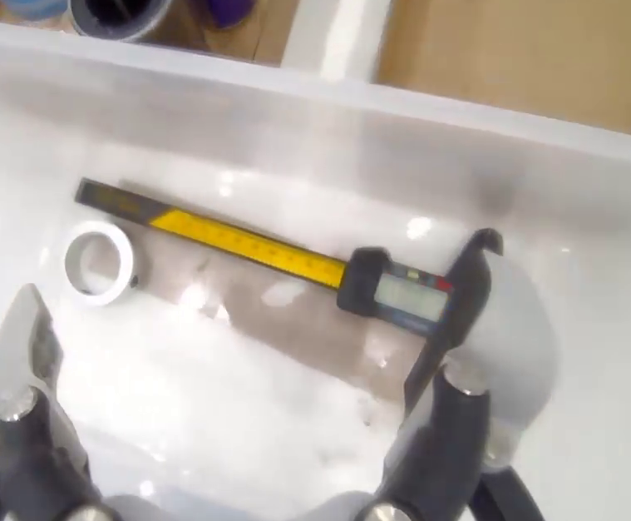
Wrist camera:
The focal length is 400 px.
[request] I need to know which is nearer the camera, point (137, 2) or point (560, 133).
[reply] point (560, 133)
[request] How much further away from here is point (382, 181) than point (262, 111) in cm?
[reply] about 7.2 cm
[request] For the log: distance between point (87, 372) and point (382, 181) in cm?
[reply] about 20.2 cm
